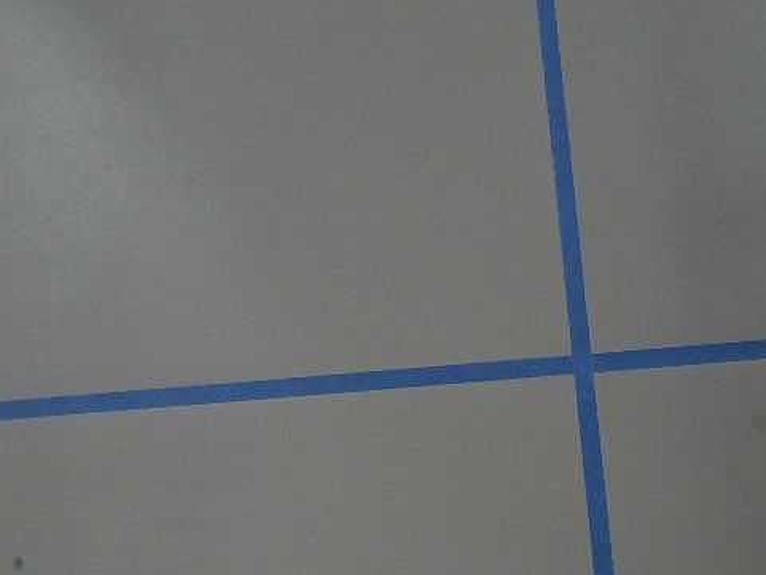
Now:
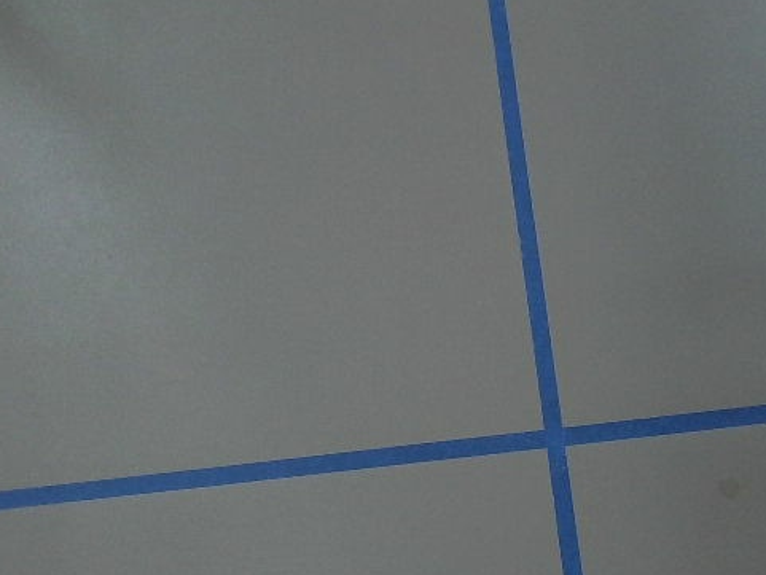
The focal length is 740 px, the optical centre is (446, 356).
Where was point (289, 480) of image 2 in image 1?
[305, 398]
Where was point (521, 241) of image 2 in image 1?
[554, 158]
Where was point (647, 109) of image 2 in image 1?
[692, 24]
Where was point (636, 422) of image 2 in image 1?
[667, 350]
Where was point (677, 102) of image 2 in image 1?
[724, 18]
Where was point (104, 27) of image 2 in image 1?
out of view
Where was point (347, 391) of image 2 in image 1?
[368, 309]
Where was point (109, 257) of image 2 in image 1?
[121, 162]
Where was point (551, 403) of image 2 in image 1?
[580, 328]
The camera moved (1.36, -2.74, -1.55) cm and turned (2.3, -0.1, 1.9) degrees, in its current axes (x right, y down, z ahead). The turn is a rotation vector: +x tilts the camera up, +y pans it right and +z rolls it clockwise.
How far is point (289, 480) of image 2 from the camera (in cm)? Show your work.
Match in image 1: (305, 398)
Lens distortion: small
Corrected for the turn = (305, 398) rotated by (-2.3, 0.1, -1.9) degrees = (308, 433)
Disparity in y = 433 - 480 = -47 px
Pixels from centre = 433 - 356 = 77 px
Depth = (focal length * move down - pixels from centre * move ahead) / disparity = (740 * (-2.74) - 77 * (-1.55)) / (-47) = (-2027.6 - (-119.35)) / (-47) = -1908.25 / (-47) = 40.6 cm
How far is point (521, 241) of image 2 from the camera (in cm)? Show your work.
Match in image 1: (554, 158)
Lens distortion: small
Corrected for the turn = (554, 158) rotated by (-2.3, 0.1, -1.9) degrees = (548, 186)
Disparity in y = 186 - 241 = -55 px
Pixels from centre = 186 - 356 = -170 px
Depth = (focal length * move down - pixels from centre * move ahead) / disparity = (740 * (-2.74) - (-170) * (-1.55)) / (-55) = (-2027.6 - 263.5) / (-55) = -2291.1 / (-55) = 41.7 cm
